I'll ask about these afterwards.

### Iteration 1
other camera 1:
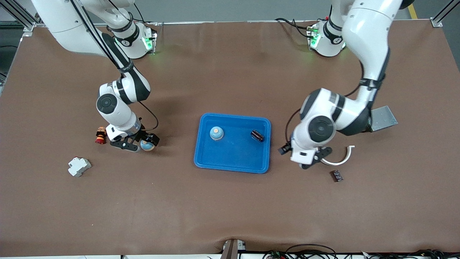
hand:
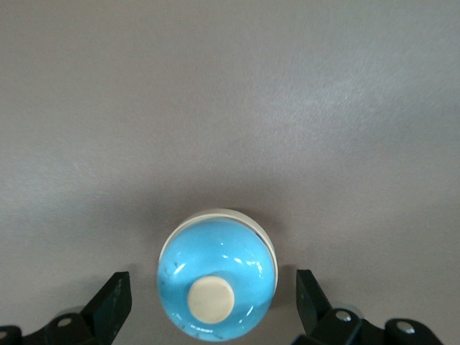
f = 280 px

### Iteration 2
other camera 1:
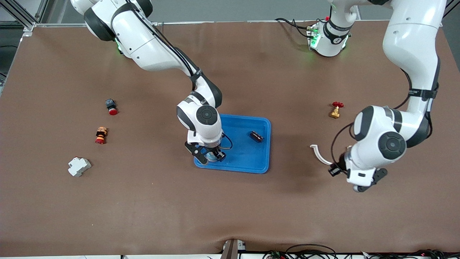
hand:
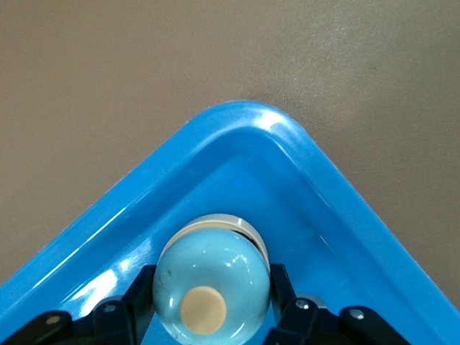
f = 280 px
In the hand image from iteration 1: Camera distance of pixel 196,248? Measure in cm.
approximately 12.8 centimetres
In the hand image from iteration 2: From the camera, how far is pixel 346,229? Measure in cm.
approximately 13.2 centimetres
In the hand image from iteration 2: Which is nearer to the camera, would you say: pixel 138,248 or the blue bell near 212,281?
the blue bell near 212,281
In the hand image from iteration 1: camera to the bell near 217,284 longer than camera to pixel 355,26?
no
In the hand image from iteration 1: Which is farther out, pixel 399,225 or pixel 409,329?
pixel 399,225
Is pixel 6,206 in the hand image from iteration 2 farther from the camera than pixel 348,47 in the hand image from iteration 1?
yes
